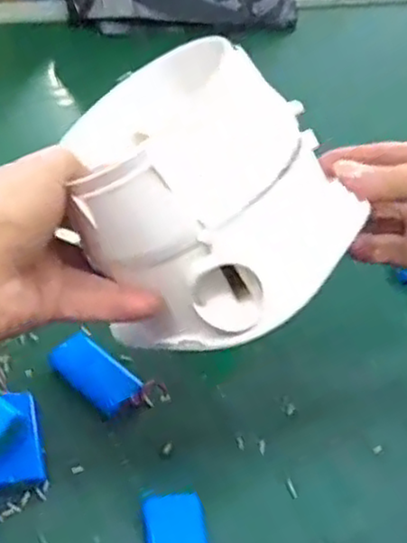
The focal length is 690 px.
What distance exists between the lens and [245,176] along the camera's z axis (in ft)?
1.103

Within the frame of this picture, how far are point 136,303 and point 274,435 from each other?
0.741ft

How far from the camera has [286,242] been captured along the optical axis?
1.112ft

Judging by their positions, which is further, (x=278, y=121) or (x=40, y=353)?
(x=40, y=353)

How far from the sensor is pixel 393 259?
1.254ft

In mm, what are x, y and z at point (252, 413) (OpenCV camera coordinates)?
(35, 105, 520)

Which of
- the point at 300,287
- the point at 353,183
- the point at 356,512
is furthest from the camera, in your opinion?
the point at 356,512

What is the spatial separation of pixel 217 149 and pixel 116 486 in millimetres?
249

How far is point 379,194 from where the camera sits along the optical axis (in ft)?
1.204

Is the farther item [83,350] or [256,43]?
[256,43]

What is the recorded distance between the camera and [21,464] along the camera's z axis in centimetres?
44.4

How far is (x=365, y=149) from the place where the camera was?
0.416 meters

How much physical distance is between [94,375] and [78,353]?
0.022 metres

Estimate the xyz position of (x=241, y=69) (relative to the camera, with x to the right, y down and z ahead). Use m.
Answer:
(0.018, -0.098, 0.342)

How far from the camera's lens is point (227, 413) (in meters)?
0.517

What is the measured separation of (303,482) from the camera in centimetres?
49.0

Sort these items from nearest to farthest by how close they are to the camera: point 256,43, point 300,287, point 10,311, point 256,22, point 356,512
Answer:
point 10,311 → point 300,287 → point 356,512 → point 256,22 → point 256,43

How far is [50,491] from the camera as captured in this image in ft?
1.473

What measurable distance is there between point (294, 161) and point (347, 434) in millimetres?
247

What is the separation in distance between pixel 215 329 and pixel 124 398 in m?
0.187

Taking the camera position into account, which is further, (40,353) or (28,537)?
(40,353)

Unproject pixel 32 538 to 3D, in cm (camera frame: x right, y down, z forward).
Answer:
(-10.7, 16.8, 42.6)

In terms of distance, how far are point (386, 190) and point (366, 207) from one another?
1.4 centimetres
